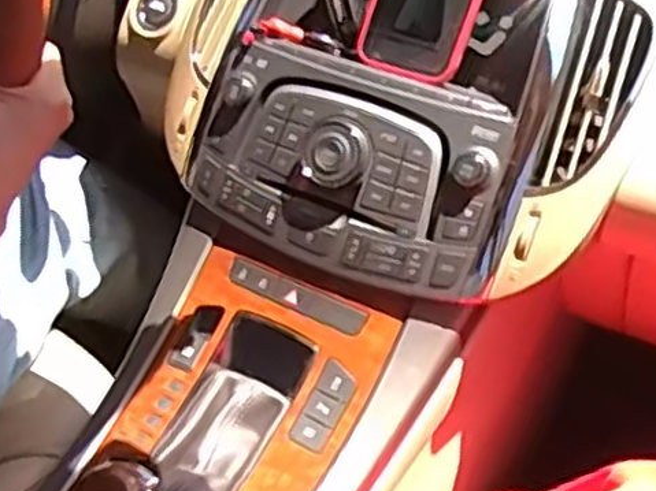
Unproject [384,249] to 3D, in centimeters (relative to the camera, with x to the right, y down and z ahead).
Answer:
(4.0, 0.3, 68.4)

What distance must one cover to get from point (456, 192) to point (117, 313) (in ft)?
1.476

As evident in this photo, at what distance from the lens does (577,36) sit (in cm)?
66.2

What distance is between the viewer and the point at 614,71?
65.4cm

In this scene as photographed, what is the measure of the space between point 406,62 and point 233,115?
14.4cm

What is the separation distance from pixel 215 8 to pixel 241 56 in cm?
6.7

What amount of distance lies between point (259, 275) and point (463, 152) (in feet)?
0.627

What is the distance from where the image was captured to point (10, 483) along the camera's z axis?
0.752 metres

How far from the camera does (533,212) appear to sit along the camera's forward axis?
0.648 meters

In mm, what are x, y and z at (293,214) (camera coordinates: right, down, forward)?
(-28, -24, 710)

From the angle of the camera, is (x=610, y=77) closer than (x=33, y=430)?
Yes

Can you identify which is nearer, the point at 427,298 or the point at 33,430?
the point at 427,298

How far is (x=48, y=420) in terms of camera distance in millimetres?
826

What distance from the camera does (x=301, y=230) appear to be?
0.709 m

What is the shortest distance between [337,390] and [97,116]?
39.6 centimetres

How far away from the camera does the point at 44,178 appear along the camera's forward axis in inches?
34.06

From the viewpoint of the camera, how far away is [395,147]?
2.207ft

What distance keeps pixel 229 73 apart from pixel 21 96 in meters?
0.178

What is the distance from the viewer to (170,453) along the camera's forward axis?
69.3 cm

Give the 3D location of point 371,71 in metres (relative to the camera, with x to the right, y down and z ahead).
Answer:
(0.032, -0.131, 0.696)
